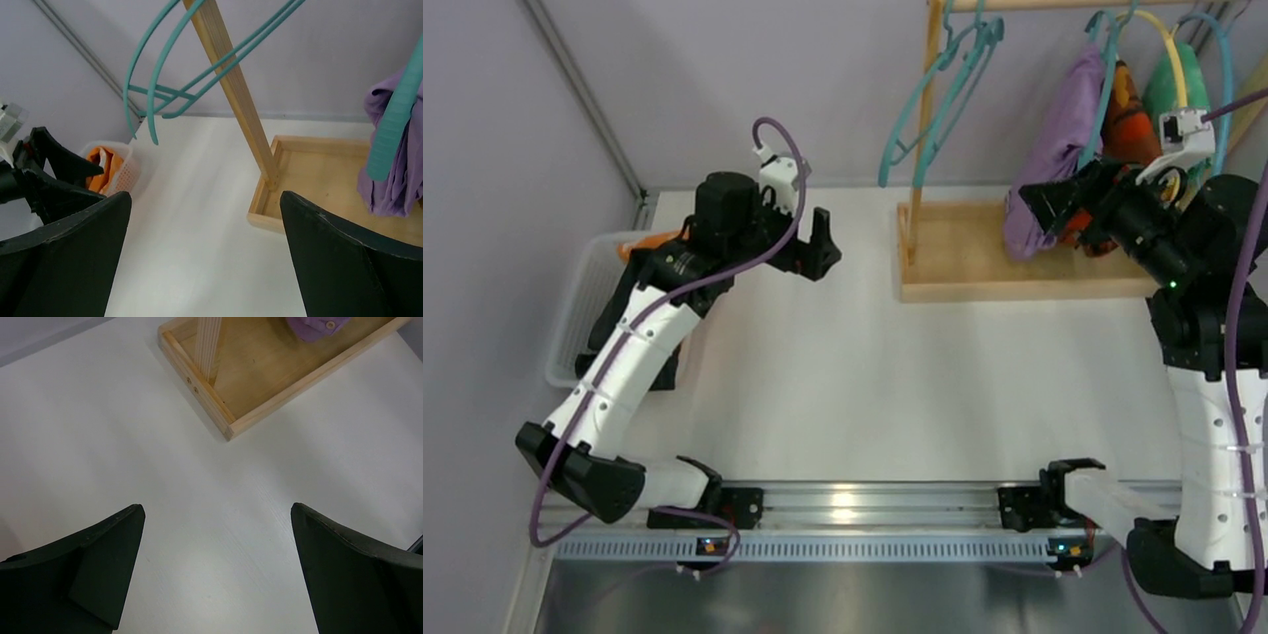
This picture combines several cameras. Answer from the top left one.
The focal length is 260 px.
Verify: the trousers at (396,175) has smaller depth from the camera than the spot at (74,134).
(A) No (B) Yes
B
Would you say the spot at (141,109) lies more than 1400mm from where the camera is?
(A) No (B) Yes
A
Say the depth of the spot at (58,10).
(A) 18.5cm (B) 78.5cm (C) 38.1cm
B
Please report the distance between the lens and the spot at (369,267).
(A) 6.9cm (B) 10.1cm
A
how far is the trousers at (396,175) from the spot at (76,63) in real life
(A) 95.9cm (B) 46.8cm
A
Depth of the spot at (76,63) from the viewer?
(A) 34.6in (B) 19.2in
A
